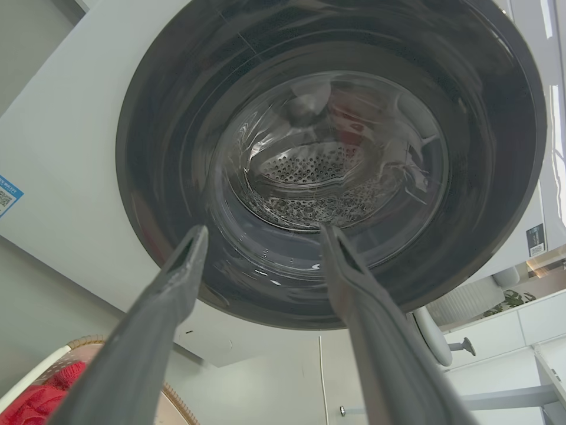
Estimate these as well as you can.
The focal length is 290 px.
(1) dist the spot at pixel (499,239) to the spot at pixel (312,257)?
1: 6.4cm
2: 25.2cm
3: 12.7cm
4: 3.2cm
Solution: 2: 25.2cm
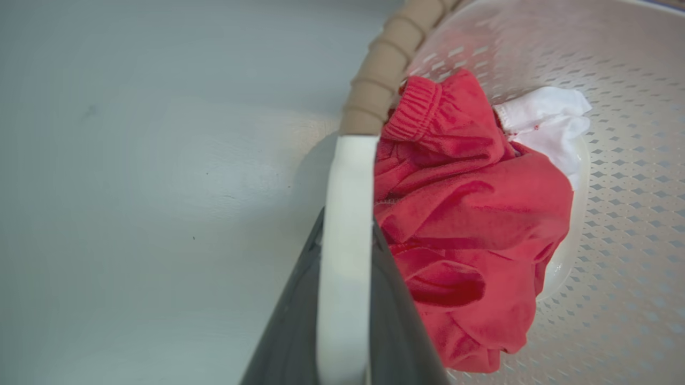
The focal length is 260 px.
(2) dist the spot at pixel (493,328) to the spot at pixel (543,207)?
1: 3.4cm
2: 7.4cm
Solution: 2: 7.4cm
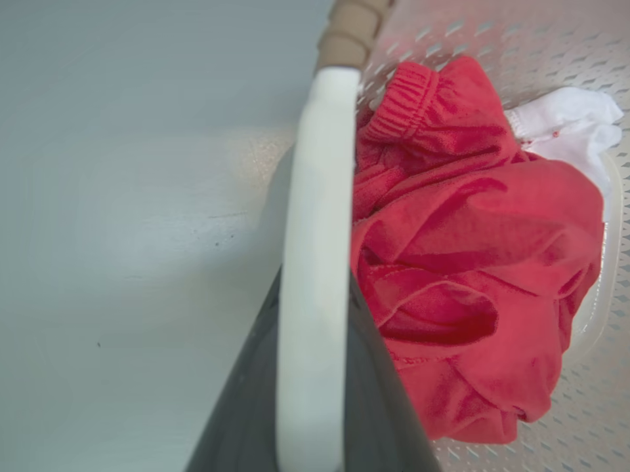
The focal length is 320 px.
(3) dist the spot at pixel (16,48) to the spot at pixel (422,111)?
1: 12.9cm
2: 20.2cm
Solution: 2: 20.2cm
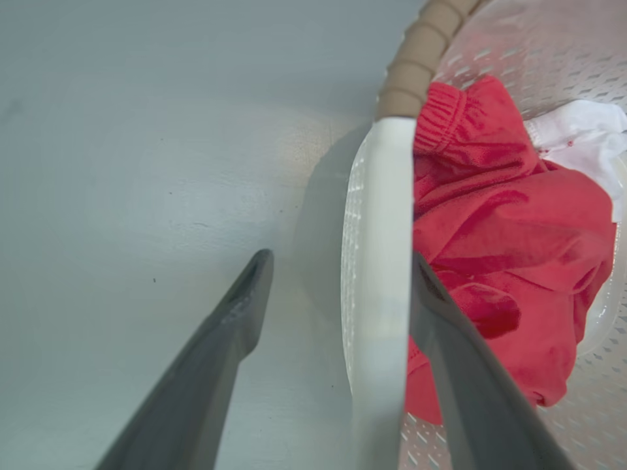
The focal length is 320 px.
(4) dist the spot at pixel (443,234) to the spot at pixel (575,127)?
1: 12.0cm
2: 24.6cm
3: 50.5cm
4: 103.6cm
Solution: 1: 12.0cm
